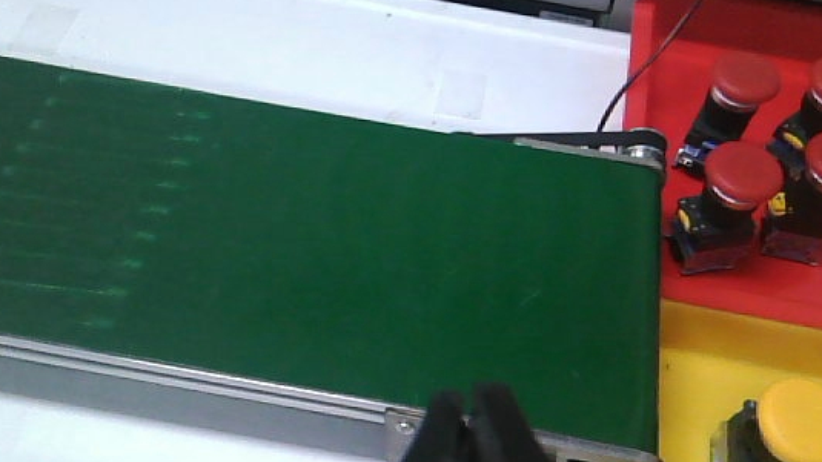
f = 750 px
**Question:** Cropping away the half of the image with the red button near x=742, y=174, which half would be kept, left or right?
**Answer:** left

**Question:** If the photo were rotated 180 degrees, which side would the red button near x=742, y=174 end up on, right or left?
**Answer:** left

